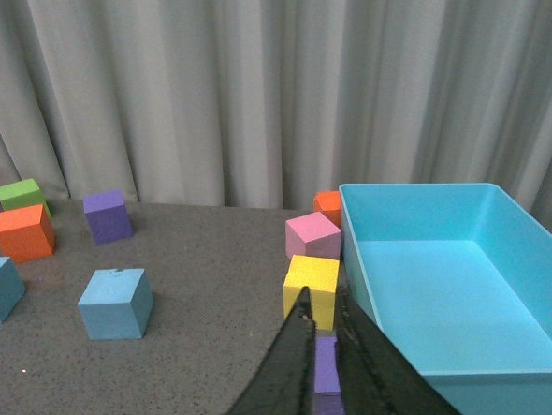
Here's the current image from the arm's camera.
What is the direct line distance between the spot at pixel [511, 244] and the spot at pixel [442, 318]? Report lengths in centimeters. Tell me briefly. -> Close to 15.5 centimeters.
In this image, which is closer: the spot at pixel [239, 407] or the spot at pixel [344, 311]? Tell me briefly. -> Pretty sure it's the spot at pixel [239, 407].
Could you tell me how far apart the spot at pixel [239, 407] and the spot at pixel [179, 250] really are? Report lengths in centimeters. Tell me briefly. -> Looks like 55.3 centimeters.
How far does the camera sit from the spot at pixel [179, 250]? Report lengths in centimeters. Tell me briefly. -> The depth is 59.2 centimeters.
